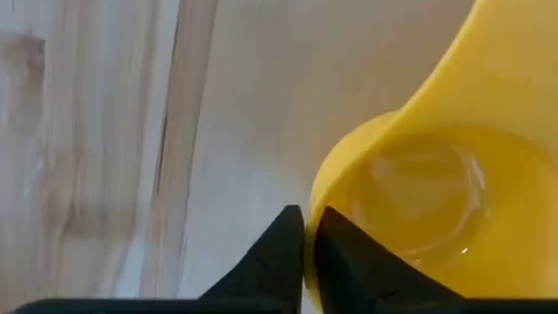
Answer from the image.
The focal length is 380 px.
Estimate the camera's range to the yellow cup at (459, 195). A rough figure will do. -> approximately 5 inches
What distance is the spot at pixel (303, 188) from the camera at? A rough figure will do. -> approximately 5 inches
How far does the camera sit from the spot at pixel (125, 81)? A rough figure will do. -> approximately 5 inches
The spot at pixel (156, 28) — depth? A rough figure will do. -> approximately 5 inches
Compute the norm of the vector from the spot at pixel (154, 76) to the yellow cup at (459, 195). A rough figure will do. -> approximately 4 inches
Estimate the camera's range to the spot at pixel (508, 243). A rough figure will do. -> approximately 5 inches
